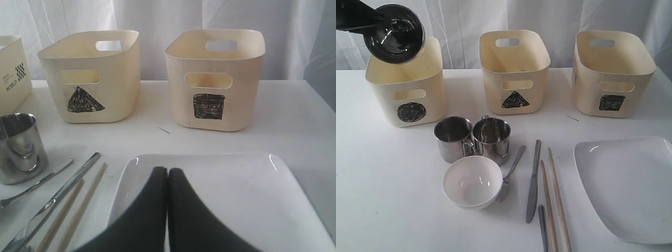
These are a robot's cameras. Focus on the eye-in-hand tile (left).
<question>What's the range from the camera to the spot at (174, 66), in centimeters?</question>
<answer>Looks like 46.7 centimeters.</answer>
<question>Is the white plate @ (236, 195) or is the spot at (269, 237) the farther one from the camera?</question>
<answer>The white plate @ (236, 195) is deeper.</answer>
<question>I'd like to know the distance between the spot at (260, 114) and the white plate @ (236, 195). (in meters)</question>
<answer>Best guess: 0.258 meters.</answer>
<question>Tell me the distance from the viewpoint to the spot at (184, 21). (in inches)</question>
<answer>About 28.5 inches.</answer>
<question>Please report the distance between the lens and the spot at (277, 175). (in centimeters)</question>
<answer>It's 40.1 centimeters away.</answer>
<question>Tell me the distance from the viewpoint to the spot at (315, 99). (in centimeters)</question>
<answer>Maybe 62.2 centimeters.</answer>
